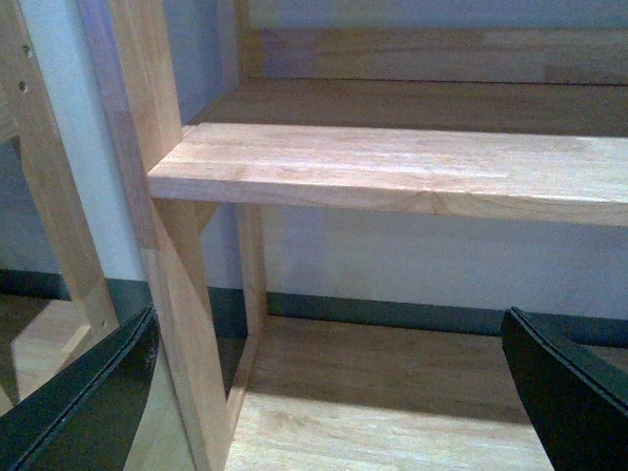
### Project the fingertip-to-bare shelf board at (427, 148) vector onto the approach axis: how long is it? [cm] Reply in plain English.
Depth-wise, along the approach, the bare shelf board at (427, 148) lies in front of the fingers by 21.8 cm.

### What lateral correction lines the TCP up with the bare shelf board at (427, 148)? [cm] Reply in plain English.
The lateral offset of the bare shelf board at (427, 148) from the gripper fingertips is 8.9 cm right.

